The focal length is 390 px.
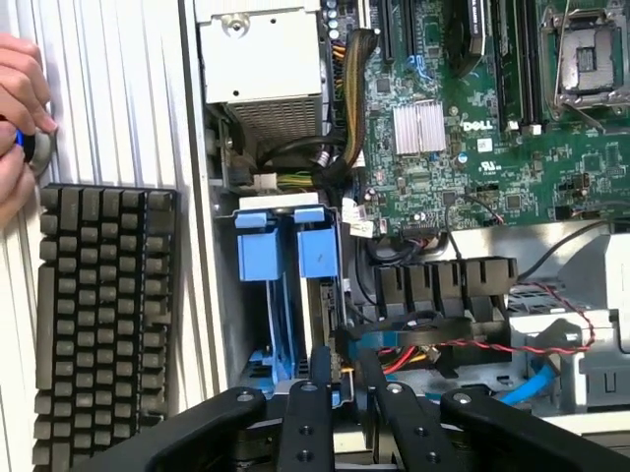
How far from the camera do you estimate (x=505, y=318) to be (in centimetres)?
27.5

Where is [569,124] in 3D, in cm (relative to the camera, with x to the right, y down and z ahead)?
(23.2, -10.6, 34.9)

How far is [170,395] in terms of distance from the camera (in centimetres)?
37.5

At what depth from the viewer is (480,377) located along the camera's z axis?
27.6 cm

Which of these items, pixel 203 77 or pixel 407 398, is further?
pixel 203 77

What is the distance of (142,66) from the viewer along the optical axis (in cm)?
37.9

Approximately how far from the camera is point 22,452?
0.391m

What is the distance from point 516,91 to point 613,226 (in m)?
0.159

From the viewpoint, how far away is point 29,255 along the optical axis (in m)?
0.385

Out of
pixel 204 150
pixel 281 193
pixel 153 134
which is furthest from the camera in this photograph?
pixel 153 134

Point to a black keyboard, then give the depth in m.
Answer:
(103, 325), 0.353 m

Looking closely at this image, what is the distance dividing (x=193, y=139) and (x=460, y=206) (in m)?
0.248

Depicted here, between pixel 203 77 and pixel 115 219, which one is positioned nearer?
pixel 203 77

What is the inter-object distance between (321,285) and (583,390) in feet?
0.525

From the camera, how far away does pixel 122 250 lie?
0.350 metres

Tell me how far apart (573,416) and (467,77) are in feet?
0.922

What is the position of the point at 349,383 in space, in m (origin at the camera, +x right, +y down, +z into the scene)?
(0.020, 0.082, 0.220)

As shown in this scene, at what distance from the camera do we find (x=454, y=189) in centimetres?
35.3
